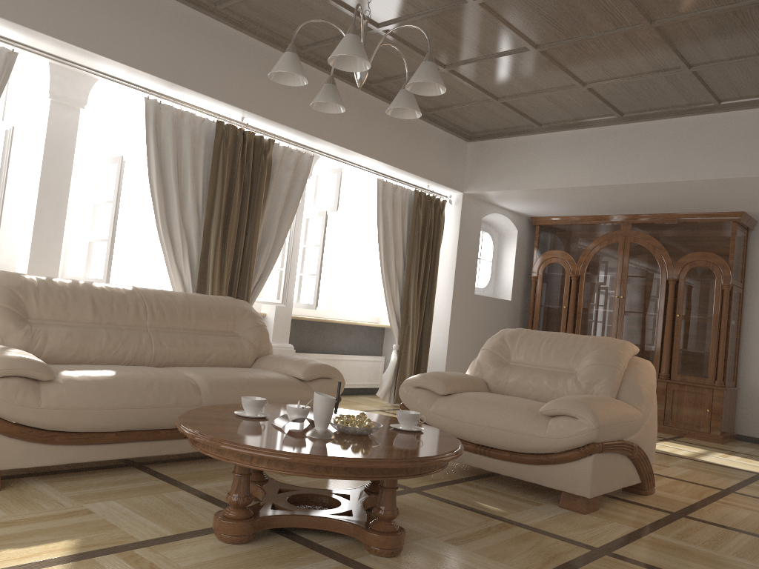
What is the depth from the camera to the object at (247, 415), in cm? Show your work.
Edge pixels: (234, 413), (268, 416)
True size across the view ≈ 14.7 cm
Size in pixels = √((268 − 234)² + (416 − 413)²) = 34 px
Focal length ≈ 660 px
Distance = focal length × true size ÷ size in pixels = 660 × 14.7 ÷ 34 = 285.4 cm
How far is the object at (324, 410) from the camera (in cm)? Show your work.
Edge pixels: (339, 381), (330, 438)
True size across the view ≈ 21.8 cm
Size in pixels = √((339 − 330)² + (438 − 381)²) = 58 px
Distance = focal length × true size ÷ size in pixels = 660 × 21.8 ÷ 58 = 248.1 cm
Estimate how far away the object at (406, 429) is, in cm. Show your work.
Edge pixels: (389, 426), (423, 430)
True size across the view ≈ 14.9 cm
Size in pixels = √((423 − 389)² + (430 − 426)²) = 34 px
Distance = focal length × true size ÷ size in pixels = 660 × 14.9 ÷ 34 = 289.2 cm
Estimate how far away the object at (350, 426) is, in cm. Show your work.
Edge pixels: (332, 423), (380, 428)
True size across the view ≈ 19.6 cm
Size in pixels = √((380 − 332)² + (428 − 423)²) = 48 px
Distance = focal length × true size ÷ size in pixels = 660 × 19.6 ÷ 48 = 269.5 cm
